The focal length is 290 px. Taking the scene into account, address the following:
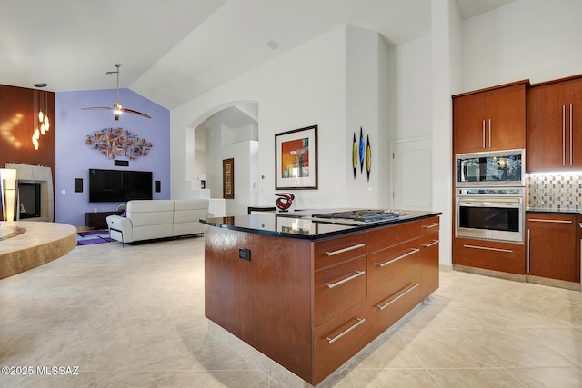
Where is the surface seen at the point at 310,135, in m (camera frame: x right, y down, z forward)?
(0.35, -1.05, 5.29)

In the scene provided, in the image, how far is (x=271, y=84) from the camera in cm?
611

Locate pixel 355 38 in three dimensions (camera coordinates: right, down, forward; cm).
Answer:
(106, -258, 486)

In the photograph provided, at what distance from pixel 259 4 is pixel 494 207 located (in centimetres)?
456

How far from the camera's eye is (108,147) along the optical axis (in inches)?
343

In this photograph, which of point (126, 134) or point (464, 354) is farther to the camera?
point (126, 134)

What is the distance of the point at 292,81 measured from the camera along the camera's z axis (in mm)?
5641

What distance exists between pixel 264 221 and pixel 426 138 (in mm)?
4081

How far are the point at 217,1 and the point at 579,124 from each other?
17.4 ft

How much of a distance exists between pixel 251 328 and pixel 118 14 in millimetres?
5524

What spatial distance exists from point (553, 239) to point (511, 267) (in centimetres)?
52

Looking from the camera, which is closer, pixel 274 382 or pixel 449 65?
pixel 274 382

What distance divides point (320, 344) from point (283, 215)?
3.63ft

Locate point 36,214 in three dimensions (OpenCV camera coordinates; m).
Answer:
(-6.49, 0.53, 7.49)

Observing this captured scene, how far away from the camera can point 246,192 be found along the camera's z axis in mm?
9750

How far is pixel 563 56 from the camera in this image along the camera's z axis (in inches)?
146

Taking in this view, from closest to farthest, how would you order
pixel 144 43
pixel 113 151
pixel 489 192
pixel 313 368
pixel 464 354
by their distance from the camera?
pixel 313 368
pixel 464 354
pixel 489 192
pixel 144 43
pixel 113 151

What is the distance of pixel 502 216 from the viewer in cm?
353

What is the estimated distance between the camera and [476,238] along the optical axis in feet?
12.2

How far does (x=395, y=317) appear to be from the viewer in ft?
6.98

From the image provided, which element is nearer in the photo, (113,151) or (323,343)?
(323,343)

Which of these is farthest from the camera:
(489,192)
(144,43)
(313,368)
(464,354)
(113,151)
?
(113,151)

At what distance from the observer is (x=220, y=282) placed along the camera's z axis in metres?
2.00
